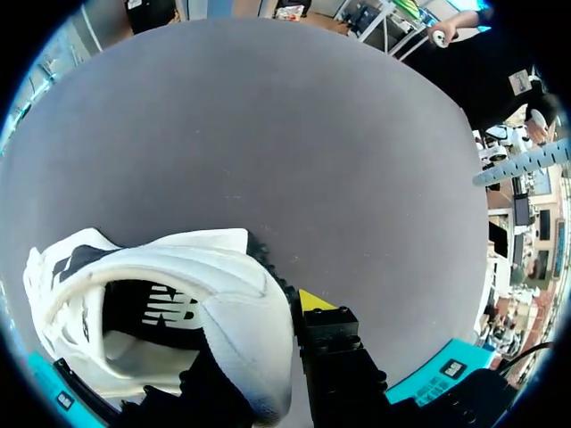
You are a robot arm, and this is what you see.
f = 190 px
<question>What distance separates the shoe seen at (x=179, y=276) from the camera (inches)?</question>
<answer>2.5 inches</answer>
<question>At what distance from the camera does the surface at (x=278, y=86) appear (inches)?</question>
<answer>6.6 inches</answer>
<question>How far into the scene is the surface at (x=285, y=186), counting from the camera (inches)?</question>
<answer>6.4 inches</answer>
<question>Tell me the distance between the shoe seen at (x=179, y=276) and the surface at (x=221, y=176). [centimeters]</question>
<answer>10.6 centimeters</answer>
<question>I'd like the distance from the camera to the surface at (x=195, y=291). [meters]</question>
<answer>0.064 meters</answer>
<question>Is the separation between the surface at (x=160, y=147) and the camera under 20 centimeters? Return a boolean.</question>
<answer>true</answer>
